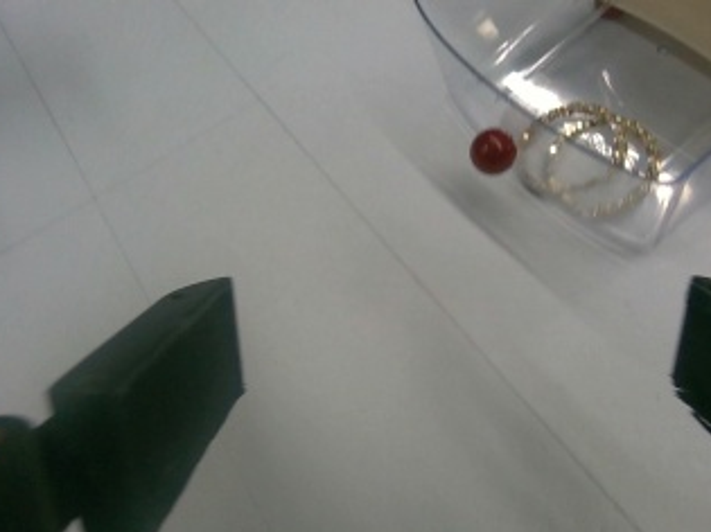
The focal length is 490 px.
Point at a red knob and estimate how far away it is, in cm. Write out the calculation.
Location: (495, 147)
Edge pixels: (470, 151), (515, 151)
Apparent size = 515 - 470 = 45 px
Actual size ≈ 1.6 cm
Distance = focal length × actual size / apparent size = 490 × 1.6 / 45 = 17.4 cm
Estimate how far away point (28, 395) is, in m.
0.19
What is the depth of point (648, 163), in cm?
20.4
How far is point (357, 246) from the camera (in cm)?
20.2
